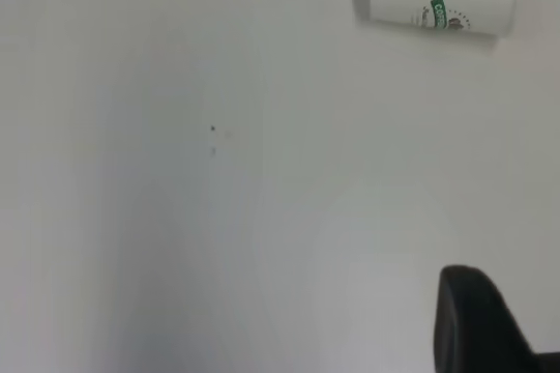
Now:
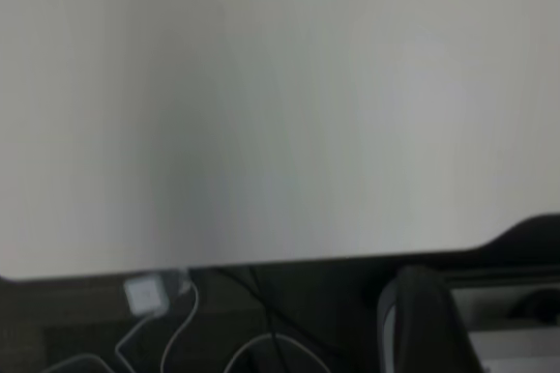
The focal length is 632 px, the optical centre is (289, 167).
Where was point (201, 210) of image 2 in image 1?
[180, 344]
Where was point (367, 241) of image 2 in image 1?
out of view
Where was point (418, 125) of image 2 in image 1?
[396, 261]
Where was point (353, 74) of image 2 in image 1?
[333, 212]
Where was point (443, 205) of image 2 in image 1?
[425, 342]
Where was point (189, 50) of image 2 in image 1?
[183, 187]
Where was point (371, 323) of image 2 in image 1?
out of view
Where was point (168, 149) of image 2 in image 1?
[153, 280]
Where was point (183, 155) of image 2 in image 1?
[167, 286]
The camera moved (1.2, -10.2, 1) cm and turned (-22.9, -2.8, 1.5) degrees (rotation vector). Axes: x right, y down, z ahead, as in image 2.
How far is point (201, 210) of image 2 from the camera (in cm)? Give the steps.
Same point in image 1: (180, 344)
Lens distortion: small
With the camera's turn undone = (180, 344) rotated by (22.9, 2.8, -1.5) degrees = (216, 88)
Disparity in y = 88 - 210 = -122 px
Pixels from centre = 88 - 167 = -79 px
Depth = (focal length × move down - pixels from centre × move ahead) / disparity = (632 × (-10.2) - (-79) × 1) / (-122) = (-6446.4 - (-79)) / (-122) = -6367.4 / (-122) = 52.2 cm
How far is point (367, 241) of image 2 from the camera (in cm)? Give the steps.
Same point in image 1: out of view, so can't triangulate
Depth by eye ≈ 51.6 cm
